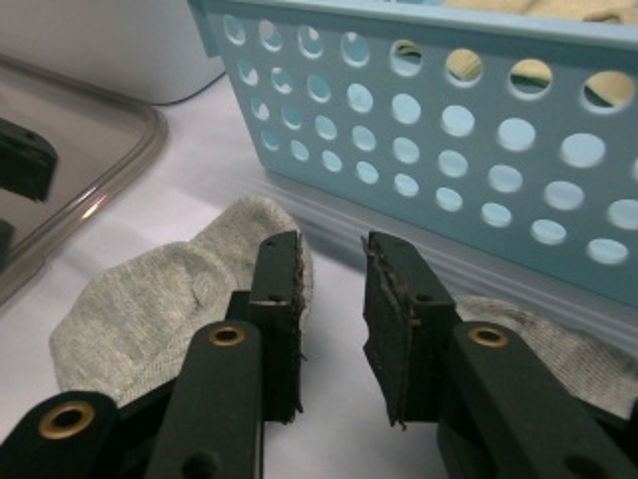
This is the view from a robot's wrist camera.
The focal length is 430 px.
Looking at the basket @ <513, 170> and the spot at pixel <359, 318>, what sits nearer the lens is the basket @ <513, 170>.
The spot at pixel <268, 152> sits 181 millimetres from the camera.
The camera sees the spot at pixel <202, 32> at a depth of 146 millimetres.
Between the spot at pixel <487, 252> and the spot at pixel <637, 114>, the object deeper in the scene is the spot at pixel <487, 252>.
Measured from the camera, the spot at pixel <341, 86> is 131 millimetres away.
